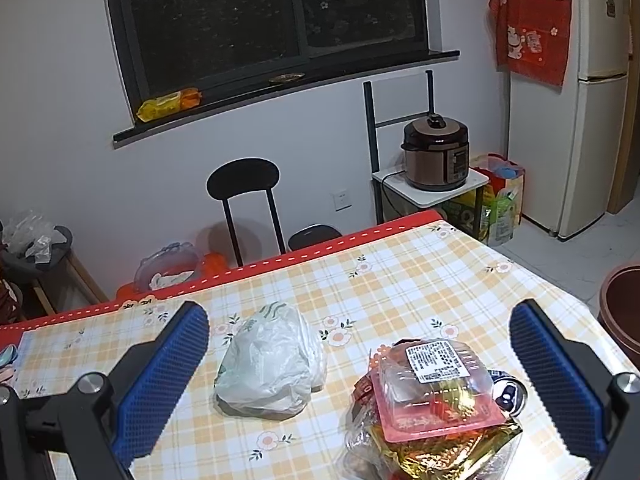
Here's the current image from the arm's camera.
Q1. i wonder if the brown pressure cooker is wider than 0.1m
Return a boolean.
A1. True

Q2. What's the depth to the white plastic bag at pixel (273, 364), in m? Reply in plain English.
A2. The distance from the camera to the white plastic bag at pixel (273, 364) comes out to 0.46m.

